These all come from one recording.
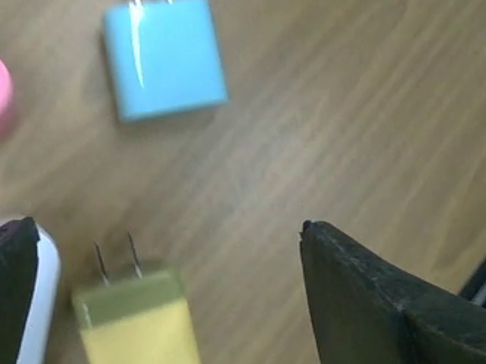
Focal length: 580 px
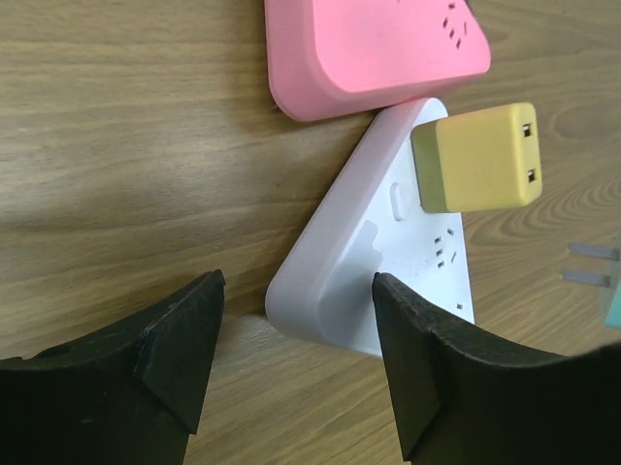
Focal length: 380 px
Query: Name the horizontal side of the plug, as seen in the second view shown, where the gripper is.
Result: Left
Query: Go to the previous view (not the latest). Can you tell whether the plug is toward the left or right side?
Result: Left
